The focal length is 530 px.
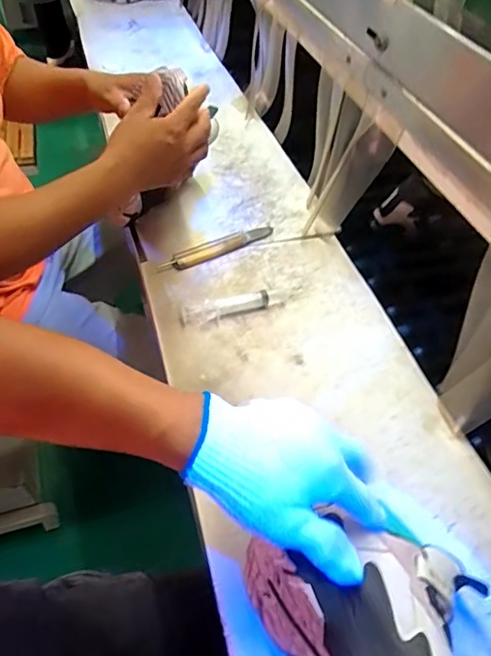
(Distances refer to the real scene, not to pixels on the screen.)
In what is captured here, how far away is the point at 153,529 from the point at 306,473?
3.106 ft

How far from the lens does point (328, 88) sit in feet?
2.565

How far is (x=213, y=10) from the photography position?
4.026 feet

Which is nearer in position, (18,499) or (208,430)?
(208,430)

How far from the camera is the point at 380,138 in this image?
25.49 inches

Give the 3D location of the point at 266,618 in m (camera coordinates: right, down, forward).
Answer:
(0.017, 0.229, 0.431)

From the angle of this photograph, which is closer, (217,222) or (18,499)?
(217,222)

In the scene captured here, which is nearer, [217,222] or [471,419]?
[471,419]

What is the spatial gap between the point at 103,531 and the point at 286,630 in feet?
2.981

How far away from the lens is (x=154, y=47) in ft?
4.246

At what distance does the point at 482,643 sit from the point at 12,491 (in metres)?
0.926

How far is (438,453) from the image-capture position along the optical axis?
57.2 centimetres

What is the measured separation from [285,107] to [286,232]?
329 mm

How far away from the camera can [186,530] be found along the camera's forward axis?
1235 mm

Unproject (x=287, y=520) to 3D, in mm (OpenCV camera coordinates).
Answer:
(30, 136, 385)

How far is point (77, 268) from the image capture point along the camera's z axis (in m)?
0.997

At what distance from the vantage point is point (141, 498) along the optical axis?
121.1 centimetres

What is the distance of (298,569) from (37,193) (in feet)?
1.428

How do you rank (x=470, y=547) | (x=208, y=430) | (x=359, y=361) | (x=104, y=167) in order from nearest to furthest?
(x=208, y=430) < (x=470, y=547) < (x=104, y=167) < (x=359, y=361)

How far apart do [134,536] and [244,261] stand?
0.783m

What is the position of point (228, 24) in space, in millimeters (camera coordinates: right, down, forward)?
(-40, -729, 1221)

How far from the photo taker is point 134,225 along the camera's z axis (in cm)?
79.1

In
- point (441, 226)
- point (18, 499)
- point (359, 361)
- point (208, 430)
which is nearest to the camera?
point (208, 430)
